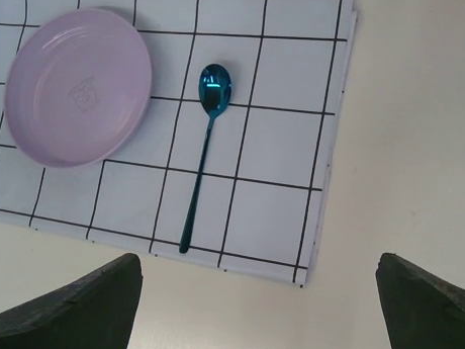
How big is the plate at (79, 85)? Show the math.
True size: about 19.1 cm
Edges: (77, 10), (77, 165)
Size in the image = 165 - 10 = 155 px
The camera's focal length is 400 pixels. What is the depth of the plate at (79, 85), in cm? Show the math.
Depth = focal length * true size / size in the image = 400 * 19.1 / 155 = 49.3 cm
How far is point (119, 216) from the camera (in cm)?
45.6
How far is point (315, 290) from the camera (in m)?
0.400
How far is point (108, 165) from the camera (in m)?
0.468
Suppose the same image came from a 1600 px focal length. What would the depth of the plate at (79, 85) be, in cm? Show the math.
Depth = focal length * true size / size in the image = 1600 * 19.1 / 155 = 197.2 cm
